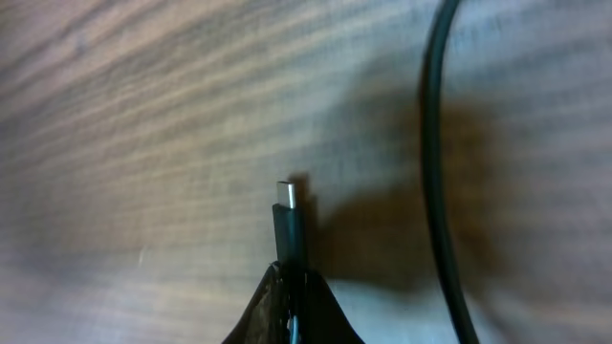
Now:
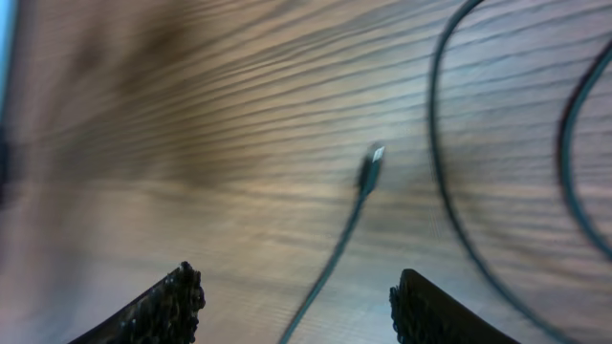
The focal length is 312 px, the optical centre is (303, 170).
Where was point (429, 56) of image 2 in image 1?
[415, 55]
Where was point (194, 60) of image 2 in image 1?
[19, 85]
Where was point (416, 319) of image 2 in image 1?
on the gripper
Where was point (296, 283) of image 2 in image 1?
out of view
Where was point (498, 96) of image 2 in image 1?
[566, 131]
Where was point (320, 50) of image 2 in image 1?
[211, 55]
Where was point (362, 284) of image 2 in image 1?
out of view
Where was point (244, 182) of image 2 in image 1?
[125, 283]
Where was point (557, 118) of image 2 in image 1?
out of view
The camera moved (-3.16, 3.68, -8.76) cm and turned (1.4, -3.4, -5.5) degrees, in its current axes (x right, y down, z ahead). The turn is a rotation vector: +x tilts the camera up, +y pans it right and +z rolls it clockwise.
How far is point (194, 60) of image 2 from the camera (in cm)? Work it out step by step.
Same point in image 1: (19, 85)
Lens distortion: small
Corrected for the turn = (19, 85) rotated by (-1.4, 3.4, 5.5) degrees = (61, 73)
Shift in x = 61 - 194 = -133 px
Pixels from centre = 61 - 303 = -242 px
Depth = (focal length × move right - pixels from centre × move ahead) / shift = (312 × (-3.16) - (-242) × (-8.76)) / (-133) = (-985.92 - 2119.92) / (-133) = -3105.84 / (-133) = 23.4 cm
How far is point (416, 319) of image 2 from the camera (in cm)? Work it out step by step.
Same point in image 1: it moves with the camera, so can't triangulate
Estimated depth ≈ 8.1 cm
